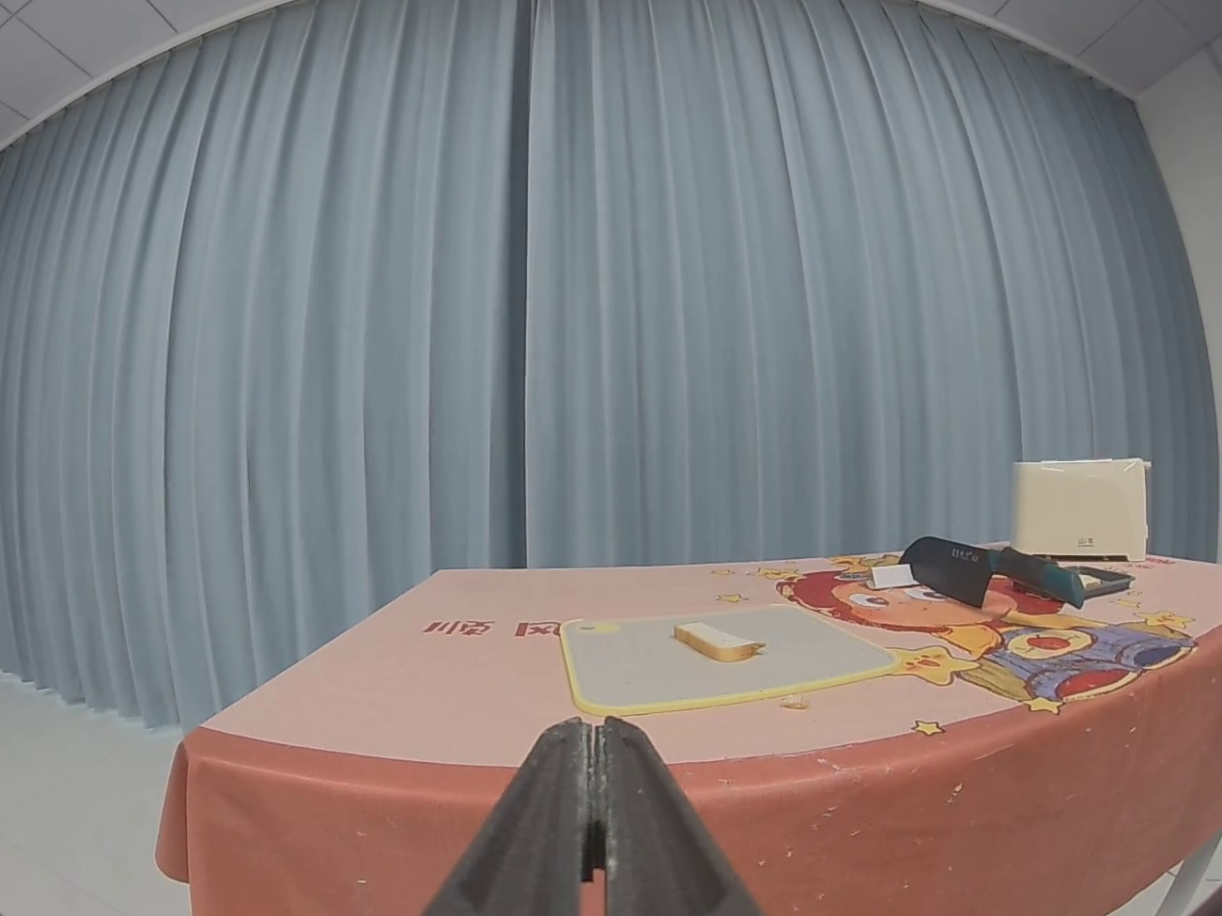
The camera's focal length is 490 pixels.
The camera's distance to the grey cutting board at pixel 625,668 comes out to 14.3 inches.
